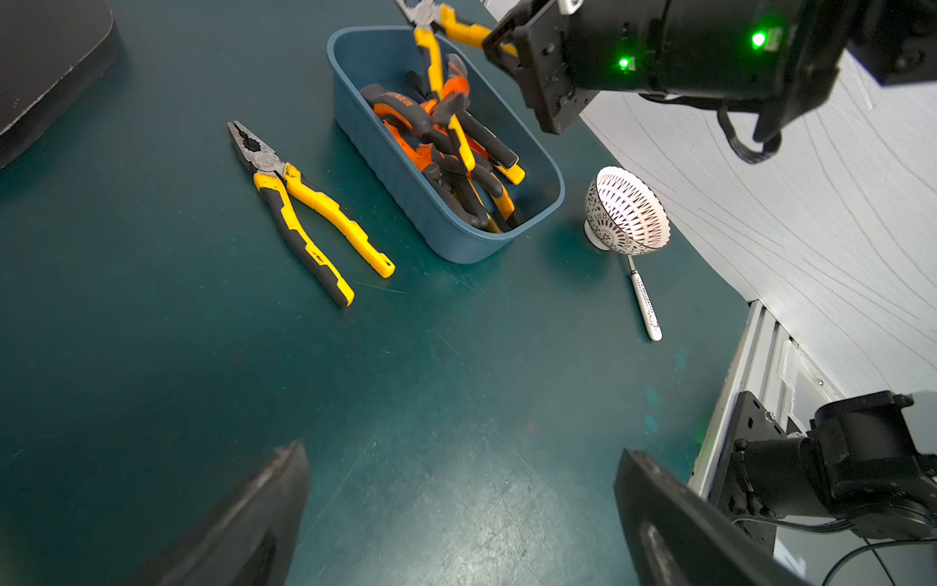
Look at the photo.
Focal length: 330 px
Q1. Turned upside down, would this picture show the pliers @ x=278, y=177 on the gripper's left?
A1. No.

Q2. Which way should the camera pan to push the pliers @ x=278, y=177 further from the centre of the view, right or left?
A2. Right.

